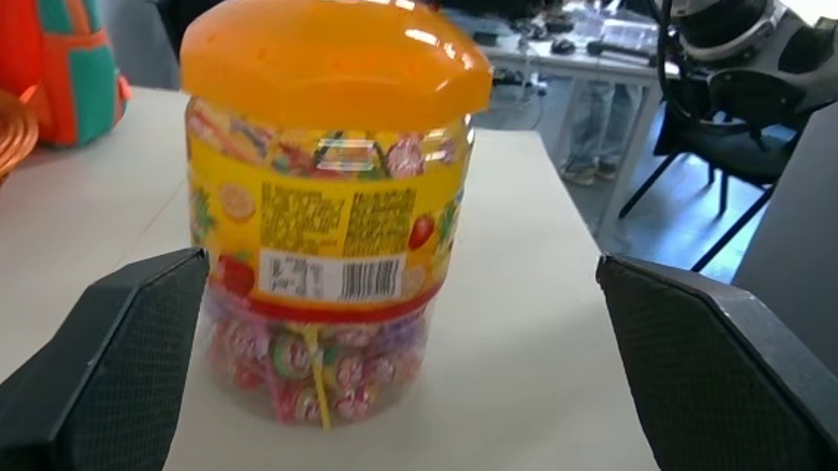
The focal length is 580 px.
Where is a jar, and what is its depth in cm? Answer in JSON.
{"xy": [325, 200], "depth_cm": 23.1}
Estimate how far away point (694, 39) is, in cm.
40.1
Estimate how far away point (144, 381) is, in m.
0.072
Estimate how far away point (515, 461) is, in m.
0.305
